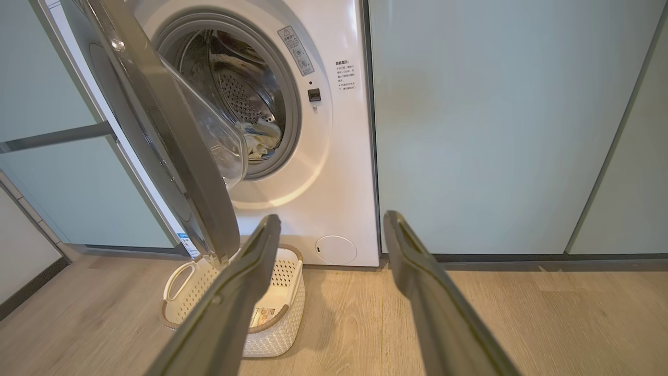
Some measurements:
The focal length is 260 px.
[request] Across, is the round hatch at (335, 249) bigger than 7 cm?
[reply] yes
[request] I need to know which of the round hatch at (335, 249) and the clothes at (258, 138) is farther from the camera. Reply in plain English.
[reply] Seen from the camera, of the round hatch at (335, 249) and the clothes at (258, 138) the further one is the round hatch.
